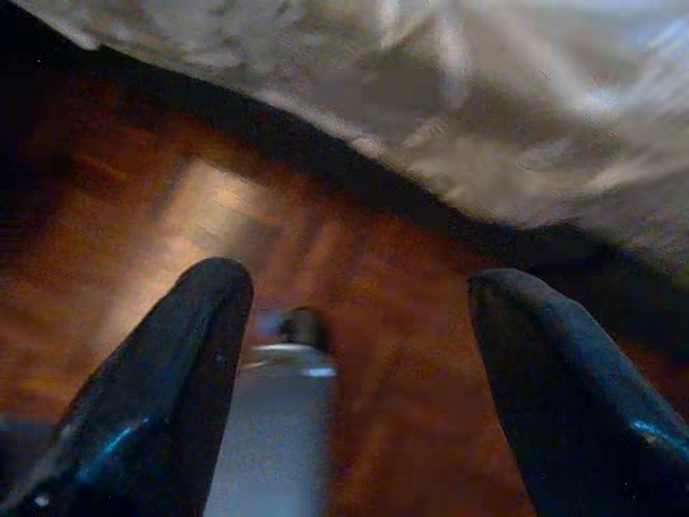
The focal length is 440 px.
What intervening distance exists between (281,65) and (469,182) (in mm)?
183

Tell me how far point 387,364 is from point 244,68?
1.536ft

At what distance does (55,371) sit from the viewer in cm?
62.3

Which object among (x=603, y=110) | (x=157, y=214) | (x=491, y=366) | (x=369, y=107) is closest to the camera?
(x=491, y=366)

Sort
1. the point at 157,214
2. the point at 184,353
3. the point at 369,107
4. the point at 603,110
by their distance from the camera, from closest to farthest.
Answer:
the point at 184,353, the point at 603,110, the point at 369,107, the point at 157,214

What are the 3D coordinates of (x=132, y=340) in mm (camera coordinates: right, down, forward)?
(-35, 14, 70)

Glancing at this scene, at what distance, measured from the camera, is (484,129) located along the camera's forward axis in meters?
0.310

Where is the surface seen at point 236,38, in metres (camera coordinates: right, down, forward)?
(-0.084, -0.169, 0.336)

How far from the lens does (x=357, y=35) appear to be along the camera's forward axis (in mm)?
286

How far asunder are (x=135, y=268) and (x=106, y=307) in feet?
0.231

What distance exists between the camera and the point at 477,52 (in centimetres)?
26.6

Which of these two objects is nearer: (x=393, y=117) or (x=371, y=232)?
(x=393, y=117)

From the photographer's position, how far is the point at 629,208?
317 mm

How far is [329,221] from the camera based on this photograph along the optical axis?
664mm

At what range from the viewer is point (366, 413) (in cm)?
65.9

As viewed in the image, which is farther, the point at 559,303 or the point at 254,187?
the point at 254,187

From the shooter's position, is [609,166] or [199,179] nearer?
[609,166]

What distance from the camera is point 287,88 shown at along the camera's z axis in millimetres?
370

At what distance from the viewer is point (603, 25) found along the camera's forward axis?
25.2cm

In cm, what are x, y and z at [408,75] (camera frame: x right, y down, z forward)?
(4.5, -12.3, 29.7)

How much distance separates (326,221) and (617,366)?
0.610 meters

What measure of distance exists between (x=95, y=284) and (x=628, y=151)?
0.671 meters

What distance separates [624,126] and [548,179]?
0.063 meters
